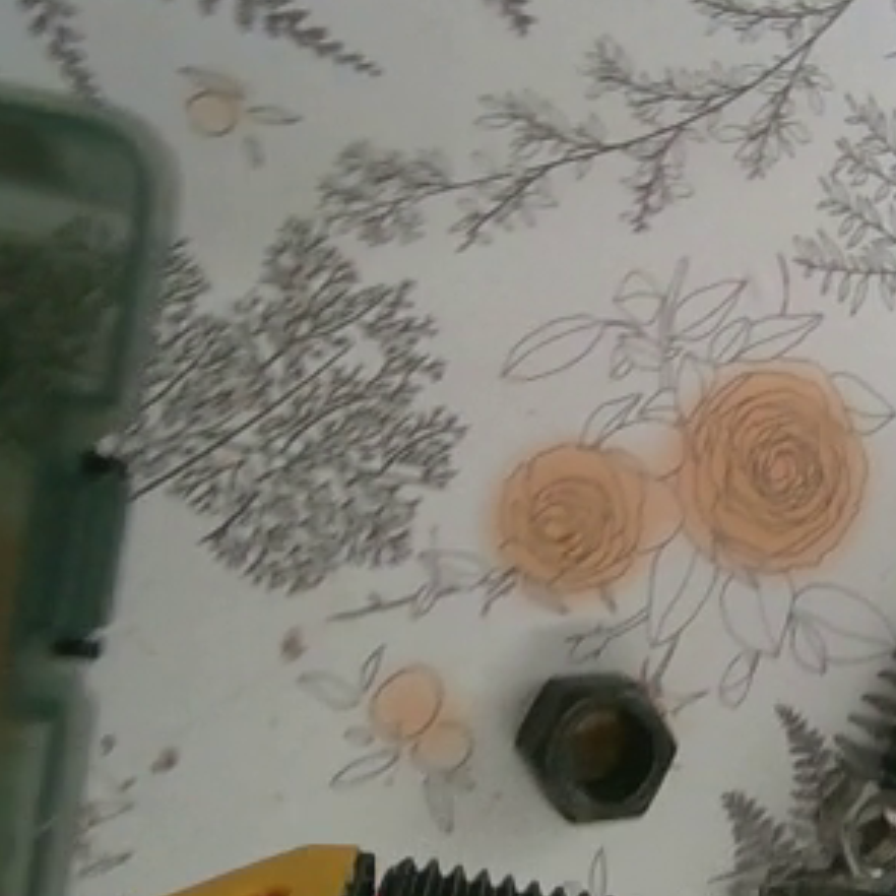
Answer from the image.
**How wide does the black nut at pixel (595,742) measure in centimeters? Tell me briefly.**
The width of the black nut at pixel (595,742) is 2.3 cm.

**What's the distance from my viewpoint to the black nut at pixel (595,742) in centimeters? Tell me briefly.**
The black nut at pixel (595,742) appears at a camera distance of 20.9 cm.

